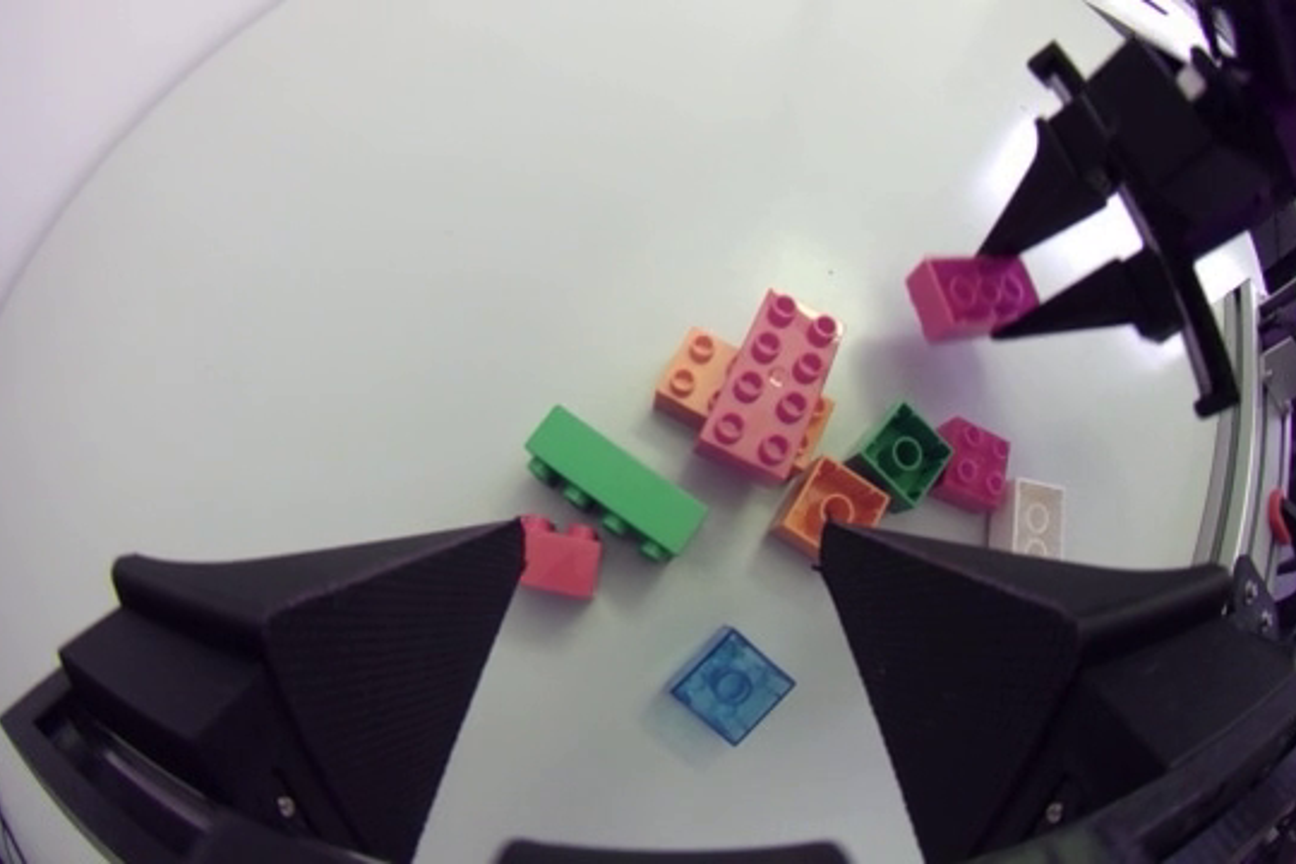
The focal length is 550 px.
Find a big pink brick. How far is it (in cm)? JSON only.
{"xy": [771, 382], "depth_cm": 18.0}
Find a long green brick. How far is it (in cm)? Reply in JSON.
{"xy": [615, 481], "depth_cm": 17.6}
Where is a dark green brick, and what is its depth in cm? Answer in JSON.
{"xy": [901, 450], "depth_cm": 20.2}
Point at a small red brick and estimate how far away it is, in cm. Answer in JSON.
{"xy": [555, 558], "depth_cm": 16.7}
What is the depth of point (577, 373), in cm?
22.1
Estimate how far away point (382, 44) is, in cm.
29.7
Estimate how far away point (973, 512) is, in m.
0.210
